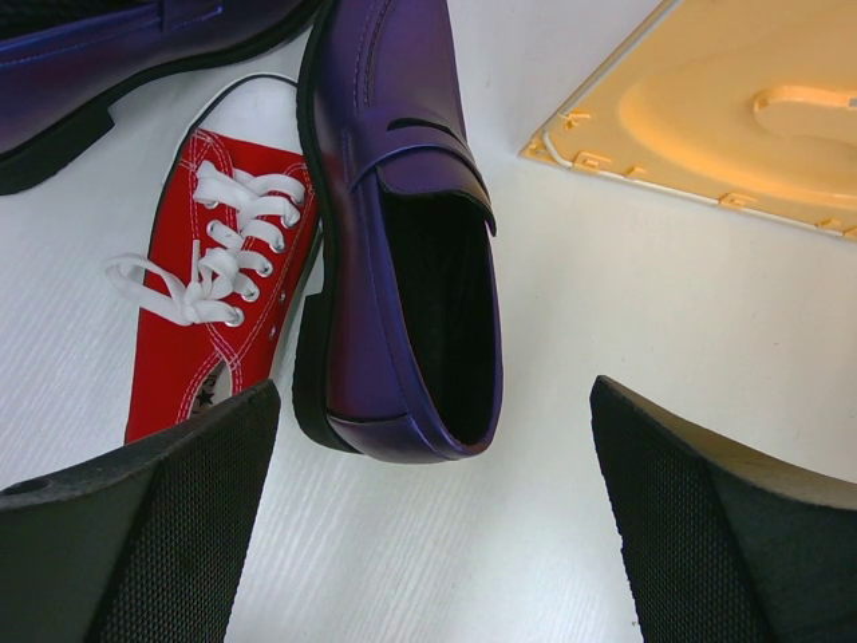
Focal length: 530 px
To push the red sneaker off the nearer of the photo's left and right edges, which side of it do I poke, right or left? right
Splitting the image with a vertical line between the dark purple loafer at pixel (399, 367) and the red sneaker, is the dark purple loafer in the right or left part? right
